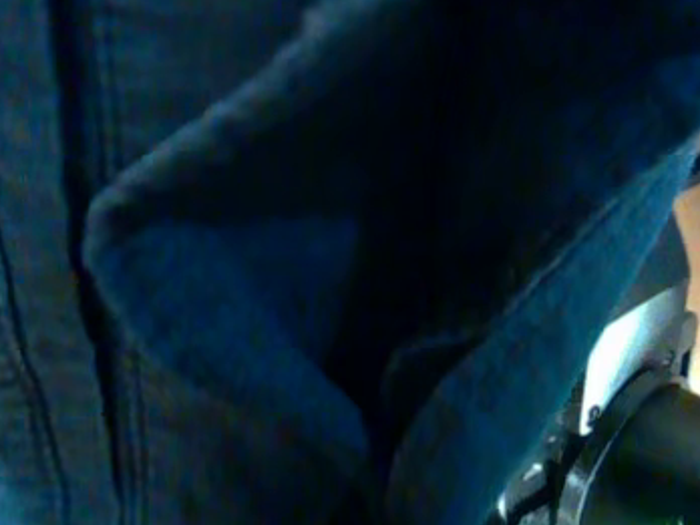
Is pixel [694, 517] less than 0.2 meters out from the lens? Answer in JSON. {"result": true}
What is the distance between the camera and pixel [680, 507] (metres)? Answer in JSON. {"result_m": 0.157}
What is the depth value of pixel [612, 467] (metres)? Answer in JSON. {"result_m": 0.174}
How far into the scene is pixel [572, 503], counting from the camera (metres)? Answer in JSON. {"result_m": 0.180}
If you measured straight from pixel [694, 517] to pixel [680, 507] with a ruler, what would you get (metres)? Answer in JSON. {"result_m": 0.004}
